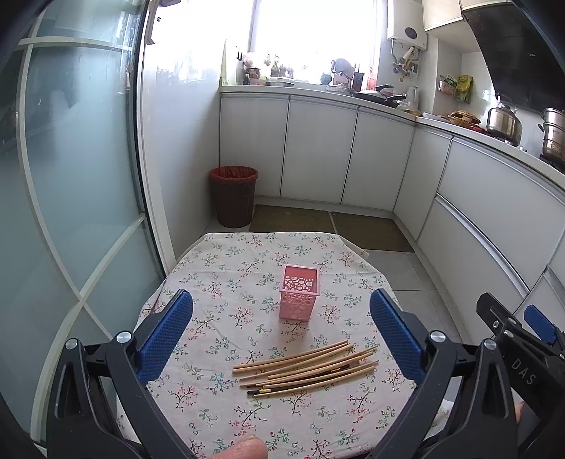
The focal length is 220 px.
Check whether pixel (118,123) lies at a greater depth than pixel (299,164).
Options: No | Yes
No

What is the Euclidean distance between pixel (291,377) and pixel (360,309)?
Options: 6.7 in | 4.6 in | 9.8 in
9.8 in

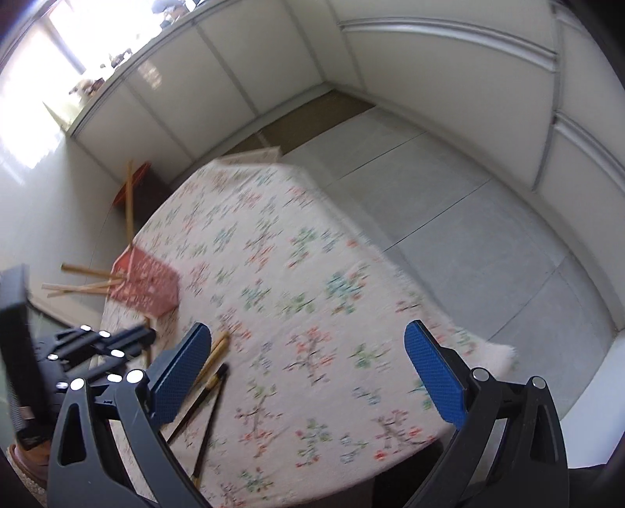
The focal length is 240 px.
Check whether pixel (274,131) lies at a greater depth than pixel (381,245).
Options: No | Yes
Yes

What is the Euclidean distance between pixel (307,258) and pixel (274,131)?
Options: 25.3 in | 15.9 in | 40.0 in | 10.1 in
40.0 in

